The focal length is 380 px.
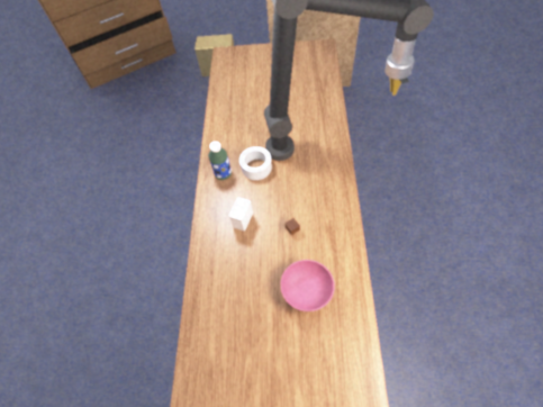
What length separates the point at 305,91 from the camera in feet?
4.920

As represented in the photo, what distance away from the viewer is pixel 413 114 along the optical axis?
2287mm

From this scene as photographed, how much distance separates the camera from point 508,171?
2.036 meters

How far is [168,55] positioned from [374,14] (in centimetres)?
210.0

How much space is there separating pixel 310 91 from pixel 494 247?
1138mm

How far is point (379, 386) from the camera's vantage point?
3.104ft

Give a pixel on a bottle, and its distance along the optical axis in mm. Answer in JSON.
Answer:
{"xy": [219, 162], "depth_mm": 1219}

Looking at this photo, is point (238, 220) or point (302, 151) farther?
point (302, 151)

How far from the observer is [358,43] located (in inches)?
104.71

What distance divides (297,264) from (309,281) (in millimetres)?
60

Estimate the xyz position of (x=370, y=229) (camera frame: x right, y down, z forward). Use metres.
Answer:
(0.486, 0.131, 1.908)

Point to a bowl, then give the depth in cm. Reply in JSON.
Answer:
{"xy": [307, 285], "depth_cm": 108.6}

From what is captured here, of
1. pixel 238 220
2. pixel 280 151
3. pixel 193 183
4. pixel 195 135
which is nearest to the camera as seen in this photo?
pixel 238 220

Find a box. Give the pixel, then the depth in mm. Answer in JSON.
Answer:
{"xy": [241, 214], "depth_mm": 1140}

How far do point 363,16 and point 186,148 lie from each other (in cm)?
150.2

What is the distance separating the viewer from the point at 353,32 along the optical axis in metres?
2.116

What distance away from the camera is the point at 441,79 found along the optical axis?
2423 mm

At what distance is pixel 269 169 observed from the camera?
128.7cm

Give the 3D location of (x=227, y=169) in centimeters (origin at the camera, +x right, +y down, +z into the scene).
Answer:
(-14.7, -11.4, 126.9)

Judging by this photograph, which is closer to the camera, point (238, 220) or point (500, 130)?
point (238, 220)
